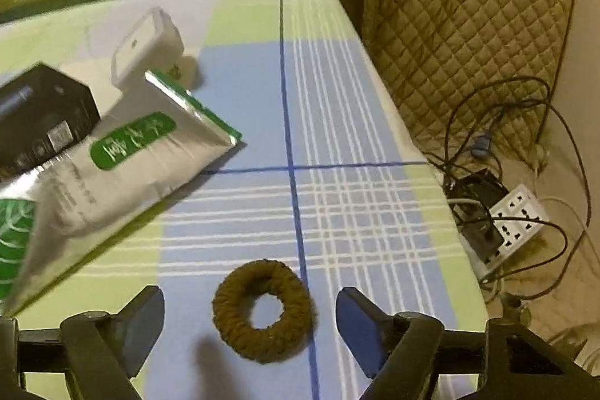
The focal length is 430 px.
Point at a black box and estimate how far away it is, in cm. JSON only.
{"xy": [36, 115], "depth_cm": 25.7}
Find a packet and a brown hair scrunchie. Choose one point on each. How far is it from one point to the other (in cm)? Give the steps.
Packet: pixel (10, 237), depth ≈ 20.2 cm
Brown hair scrunchie: pixel (265, 276), depth ≈ 20.0 cm
Offset in the image plane ≈ 13.5 cm
Depth offset = 20.2 - 20.0 = 0.2 cm
Total distance = √(offset in the image plane² + depth offset²) = √(13.5² + 0.2²) = 13.5 cm
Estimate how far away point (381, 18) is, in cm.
56.9
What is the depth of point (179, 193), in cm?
26.1
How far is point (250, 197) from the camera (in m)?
0.255
